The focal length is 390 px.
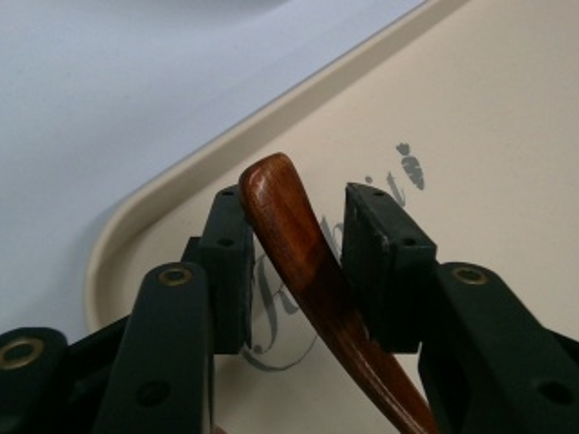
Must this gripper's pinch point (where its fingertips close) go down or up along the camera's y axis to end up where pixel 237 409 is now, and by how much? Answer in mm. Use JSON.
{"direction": "down", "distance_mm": 53}

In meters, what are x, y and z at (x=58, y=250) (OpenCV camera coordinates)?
(-0.067, 0.010, 0.111)

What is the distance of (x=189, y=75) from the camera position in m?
0.143

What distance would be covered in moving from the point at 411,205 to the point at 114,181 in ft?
0.350

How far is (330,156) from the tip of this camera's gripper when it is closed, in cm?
4.5

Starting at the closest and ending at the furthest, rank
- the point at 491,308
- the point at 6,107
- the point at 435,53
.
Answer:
the point at 491,308
the point at 6,107
the point at 435,53

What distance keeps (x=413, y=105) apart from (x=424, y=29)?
0.043 metres

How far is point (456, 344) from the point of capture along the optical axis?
65 mm

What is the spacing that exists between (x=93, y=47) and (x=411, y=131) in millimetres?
125

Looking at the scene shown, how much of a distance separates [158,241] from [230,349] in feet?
0.164

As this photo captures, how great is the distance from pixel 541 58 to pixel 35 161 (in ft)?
0.784

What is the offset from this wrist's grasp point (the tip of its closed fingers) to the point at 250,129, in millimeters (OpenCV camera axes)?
(-18, -31, 18)

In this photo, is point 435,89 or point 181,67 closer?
point 181,67

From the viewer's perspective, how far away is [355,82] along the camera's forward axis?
16.2 cm

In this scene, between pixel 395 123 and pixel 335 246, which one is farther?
pixel 395 123

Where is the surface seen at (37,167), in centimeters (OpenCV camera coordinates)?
(-7.7, -1.5, 11.6)

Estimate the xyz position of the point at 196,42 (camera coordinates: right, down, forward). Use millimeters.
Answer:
(-36, -67, 148)

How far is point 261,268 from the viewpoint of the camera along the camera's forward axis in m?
0.125

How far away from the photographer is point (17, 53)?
0.409 feet

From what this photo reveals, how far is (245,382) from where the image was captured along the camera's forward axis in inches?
4.47

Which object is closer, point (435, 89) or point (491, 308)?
point (491, 308)

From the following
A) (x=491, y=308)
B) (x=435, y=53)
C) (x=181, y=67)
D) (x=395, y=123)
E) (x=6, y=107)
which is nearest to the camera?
(x=491, y=308)

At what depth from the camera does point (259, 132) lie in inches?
5.29

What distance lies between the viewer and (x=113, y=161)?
124mm

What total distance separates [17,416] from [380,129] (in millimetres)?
146

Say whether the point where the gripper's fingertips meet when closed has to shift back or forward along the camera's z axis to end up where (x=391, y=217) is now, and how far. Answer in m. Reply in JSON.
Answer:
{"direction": "back", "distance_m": 0.024}

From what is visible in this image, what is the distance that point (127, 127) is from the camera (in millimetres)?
129
